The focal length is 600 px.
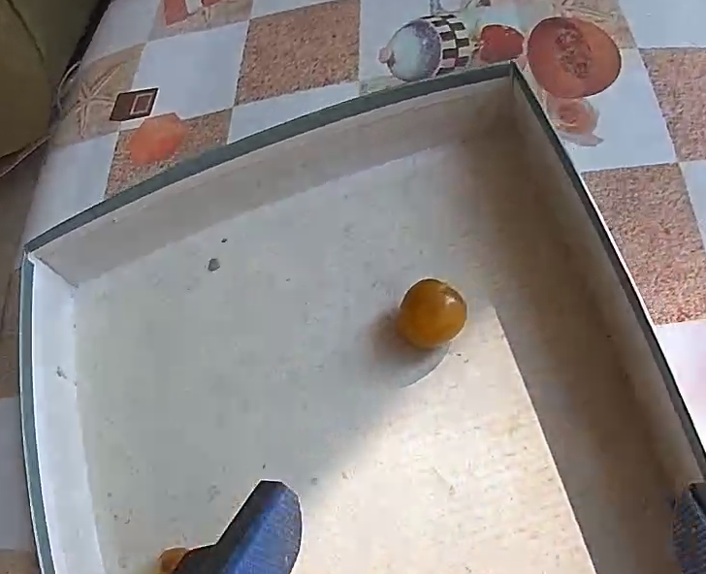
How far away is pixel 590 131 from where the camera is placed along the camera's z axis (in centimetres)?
22.1

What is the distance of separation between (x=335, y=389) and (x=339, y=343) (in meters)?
0.016

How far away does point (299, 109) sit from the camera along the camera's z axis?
0.264 meters

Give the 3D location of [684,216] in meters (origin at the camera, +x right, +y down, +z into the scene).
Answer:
(0.121, -0.028, 0.196)

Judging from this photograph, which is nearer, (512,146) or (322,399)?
(322,399)

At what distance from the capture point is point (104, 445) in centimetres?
21.7

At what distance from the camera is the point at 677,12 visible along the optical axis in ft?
0.780

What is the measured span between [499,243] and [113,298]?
16.0 cm

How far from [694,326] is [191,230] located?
0.197 m

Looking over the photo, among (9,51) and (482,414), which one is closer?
(482,414)

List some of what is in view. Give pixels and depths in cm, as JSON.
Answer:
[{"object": "yellow tomato", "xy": [430, 311], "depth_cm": 18.4}, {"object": "white tray", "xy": [326, 212], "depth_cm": 23.1}]

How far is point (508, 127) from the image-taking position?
0.220 m

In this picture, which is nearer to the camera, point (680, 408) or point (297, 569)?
point (680, 408)

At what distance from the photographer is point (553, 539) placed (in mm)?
163

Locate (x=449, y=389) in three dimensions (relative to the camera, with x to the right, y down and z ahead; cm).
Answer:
(3.1, 3.3, 19.0)

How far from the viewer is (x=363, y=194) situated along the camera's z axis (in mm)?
231

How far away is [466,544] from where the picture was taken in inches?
6.64

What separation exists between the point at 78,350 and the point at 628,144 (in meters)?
0.242
